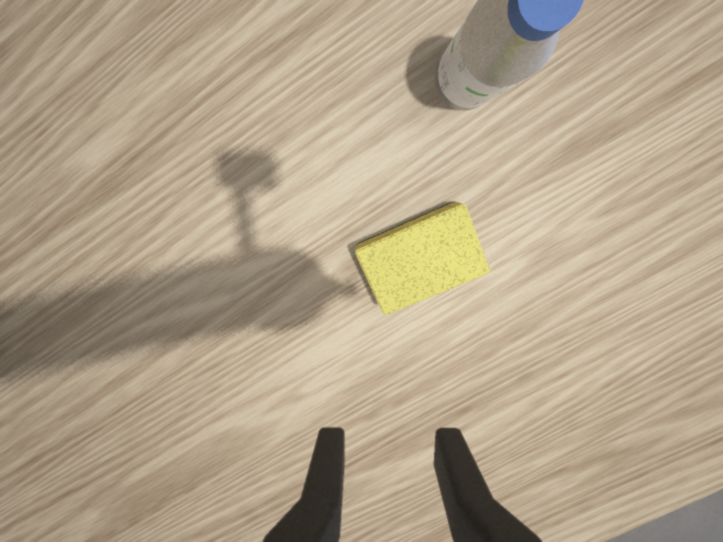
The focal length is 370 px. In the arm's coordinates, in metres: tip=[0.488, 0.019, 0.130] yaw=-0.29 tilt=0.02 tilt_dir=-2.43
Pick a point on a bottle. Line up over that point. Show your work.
Bottle: at (500, 48)
Going straight down, the gripper lands at: (375, 287)
Offset right in the image ~ 0.061 m
Offset up in the image ~ 0.159 m
Image right, in the arm's axes = (cos(yaw), sin(yaw)) = (cos(-0.29), sin(-0.29)) = (0.958, -0.286)
Image up, in the arm's axes = (-sin(yaw), cos(yaw)) = (0.286, 0.958)
Move = offset right * image right + offset up * image up = 0.061 * (0.958, -0.286) + 0.159 * (0.286, 0.958) = (0.104, 0.135) m
Goal = tip + move = (0.488, 0.019) + (0.104, 0.135) = (0.592, 0.154) m
Length of the move = sqrt(0.104**2 + 0.135**2) = 0.170 m
Lined up already (within 0.02 m)? 0.170 >= 0.02, so no
